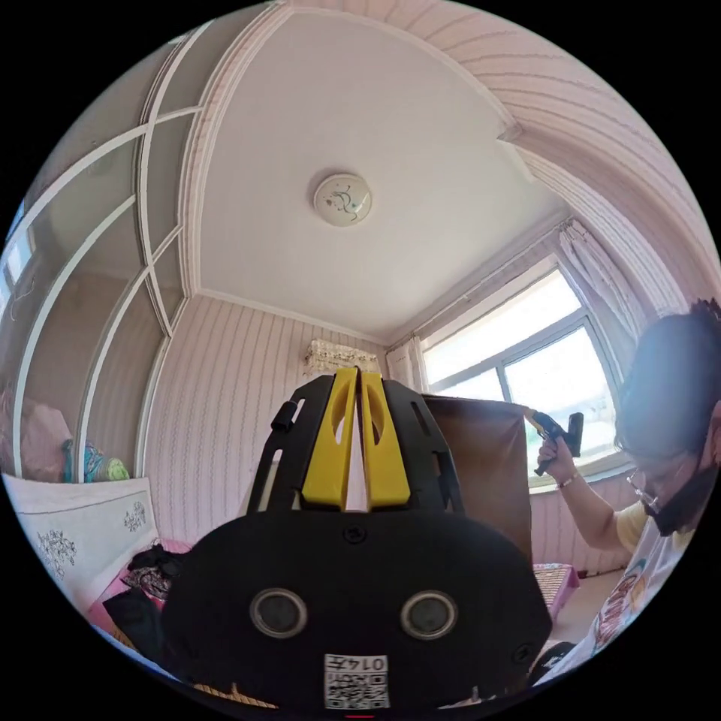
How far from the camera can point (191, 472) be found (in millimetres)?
1693

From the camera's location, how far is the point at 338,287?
8.417ft

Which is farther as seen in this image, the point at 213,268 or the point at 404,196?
the point at 213,268

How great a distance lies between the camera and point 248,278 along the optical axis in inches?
87.81

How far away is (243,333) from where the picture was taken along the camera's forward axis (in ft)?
8.256

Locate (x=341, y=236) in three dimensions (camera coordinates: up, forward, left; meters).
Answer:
(1.320, 1.877, 0.220)

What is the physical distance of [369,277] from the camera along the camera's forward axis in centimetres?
245.0

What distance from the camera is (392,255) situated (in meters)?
2.147

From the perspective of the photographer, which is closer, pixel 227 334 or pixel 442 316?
pixel 227 334

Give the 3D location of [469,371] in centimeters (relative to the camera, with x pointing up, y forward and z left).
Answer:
(-5.3, 293.3, -158.3)

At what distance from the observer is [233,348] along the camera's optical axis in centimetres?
239.1

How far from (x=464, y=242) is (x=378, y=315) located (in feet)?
5.400

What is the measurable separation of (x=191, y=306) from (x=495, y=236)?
151.14 inches

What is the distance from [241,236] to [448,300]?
2815mm

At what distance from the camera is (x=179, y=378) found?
190.8cm

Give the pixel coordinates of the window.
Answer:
(526, 353)

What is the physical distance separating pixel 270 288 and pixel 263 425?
67.51 inches

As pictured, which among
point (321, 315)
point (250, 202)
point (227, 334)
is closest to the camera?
point (250, 202)
